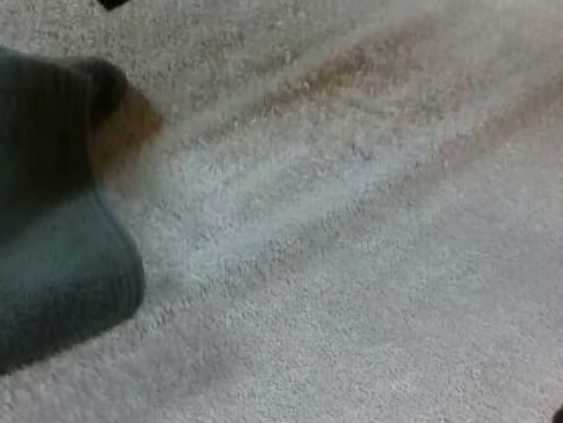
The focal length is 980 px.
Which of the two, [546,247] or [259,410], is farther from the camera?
[546,247]

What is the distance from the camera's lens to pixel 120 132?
42.5 centimetres

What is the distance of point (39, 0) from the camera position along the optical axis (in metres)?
0.459

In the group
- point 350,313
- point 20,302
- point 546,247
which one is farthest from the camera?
point 546,247

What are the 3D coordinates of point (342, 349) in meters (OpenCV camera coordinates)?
(0.024, 0.054, 0.389)

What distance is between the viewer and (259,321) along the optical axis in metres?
0.385

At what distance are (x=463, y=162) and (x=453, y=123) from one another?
2.4 centimetres

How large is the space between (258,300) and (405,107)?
14.4cm

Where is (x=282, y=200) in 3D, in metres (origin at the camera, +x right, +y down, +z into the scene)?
(0.000, -0.005, 0.427)

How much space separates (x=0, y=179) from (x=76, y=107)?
0.046 metres

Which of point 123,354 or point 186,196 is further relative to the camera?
point 186,196

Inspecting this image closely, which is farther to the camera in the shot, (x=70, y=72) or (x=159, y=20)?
(x=159, y=20)

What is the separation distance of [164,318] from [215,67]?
14.2cm

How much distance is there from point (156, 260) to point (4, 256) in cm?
5.9

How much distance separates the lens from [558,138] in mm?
500

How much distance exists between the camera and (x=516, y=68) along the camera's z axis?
1.724ft

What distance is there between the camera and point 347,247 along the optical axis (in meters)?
0.421

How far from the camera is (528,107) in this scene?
1.668 ft

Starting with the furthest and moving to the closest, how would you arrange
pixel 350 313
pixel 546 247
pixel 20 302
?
1. pixel 546 247
2. pixel 350 313
3. pixel 20 302

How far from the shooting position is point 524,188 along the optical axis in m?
0.472

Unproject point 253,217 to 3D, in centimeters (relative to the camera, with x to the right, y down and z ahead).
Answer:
(-1.2, 0.3, 41.6)

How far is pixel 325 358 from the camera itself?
1.260ft

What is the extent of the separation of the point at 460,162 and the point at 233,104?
11.1cm
